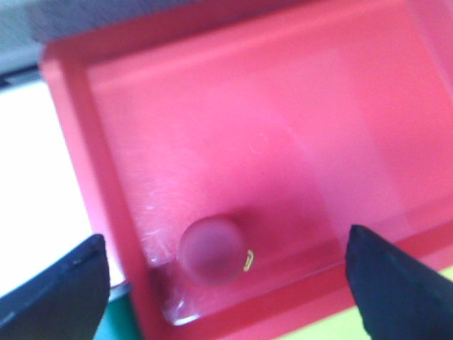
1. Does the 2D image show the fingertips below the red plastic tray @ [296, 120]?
Yes.
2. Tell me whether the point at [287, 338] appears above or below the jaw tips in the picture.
The point at [287, 338] appears below the jaw tips in the picture.
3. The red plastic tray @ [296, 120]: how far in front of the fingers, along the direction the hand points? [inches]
In the pointing direction, the distance still to close between the jaws and the red plastic tray @ [296, 120] is 7.2 inches.
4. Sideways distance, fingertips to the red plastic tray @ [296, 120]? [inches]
The horizontal offset in the image from the tool tip to the red plastic tray @ [296, 120] is 2.2 inches to the right.
